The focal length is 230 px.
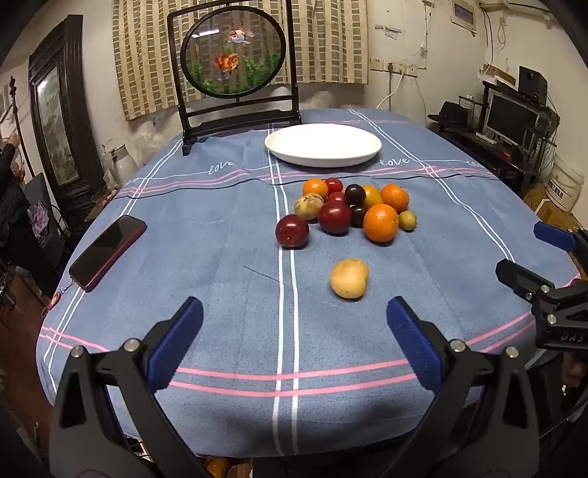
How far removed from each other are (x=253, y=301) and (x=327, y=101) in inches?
51.46

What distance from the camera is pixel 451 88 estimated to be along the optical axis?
105.3 cm

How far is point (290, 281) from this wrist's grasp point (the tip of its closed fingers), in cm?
10.0

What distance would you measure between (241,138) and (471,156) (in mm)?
1178

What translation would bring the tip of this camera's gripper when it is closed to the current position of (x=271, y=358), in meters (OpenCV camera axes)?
(-0.018, 0.064, 0.029)

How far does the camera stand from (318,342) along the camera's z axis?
167mm

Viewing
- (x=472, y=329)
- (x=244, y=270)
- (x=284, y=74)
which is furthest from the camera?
(x=284, y=74)

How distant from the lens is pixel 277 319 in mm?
190

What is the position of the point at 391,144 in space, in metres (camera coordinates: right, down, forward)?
(0.243, -0.222, 0.498)

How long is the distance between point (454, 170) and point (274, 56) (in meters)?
0.556

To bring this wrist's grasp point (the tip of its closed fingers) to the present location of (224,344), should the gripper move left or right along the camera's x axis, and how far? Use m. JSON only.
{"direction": "left", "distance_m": 0.060}

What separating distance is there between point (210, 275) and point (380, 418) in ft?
0.718

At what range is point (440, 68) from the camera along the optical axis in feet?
3.188

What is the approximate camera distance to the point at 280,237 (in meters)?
0.257

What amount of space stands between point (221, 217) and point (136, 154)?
1.388m

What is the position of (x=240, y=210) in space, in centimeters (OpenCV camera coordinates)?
(-8.1, -3.4, 33.1)

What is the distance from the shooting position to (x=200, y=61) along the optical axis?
0.463 metres

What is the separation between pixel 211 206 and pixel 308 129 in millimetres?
351

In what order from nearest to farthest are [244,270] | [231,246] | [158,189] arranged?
[244,270] < [231,246] < [158,189]

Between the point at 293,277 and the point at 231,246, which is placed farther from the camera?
the point at 231,246

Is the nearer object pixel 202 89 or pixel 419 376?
pixel 419 376

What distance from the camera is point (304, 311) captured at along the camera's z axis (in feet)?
0.642

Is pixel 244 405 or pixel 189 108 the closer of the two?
pixel 244 405

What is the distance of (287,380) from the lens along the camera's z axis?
143 millimetres

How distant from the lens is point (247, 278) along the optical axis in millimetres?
234

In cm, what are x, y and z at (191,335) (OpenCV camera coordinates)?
(-4.8, 4.8, 9.0)

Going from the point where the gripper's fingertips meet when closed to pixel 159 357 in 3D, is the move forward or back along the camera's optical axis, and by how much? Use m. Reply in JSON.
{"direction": "back", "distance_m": 0.068}
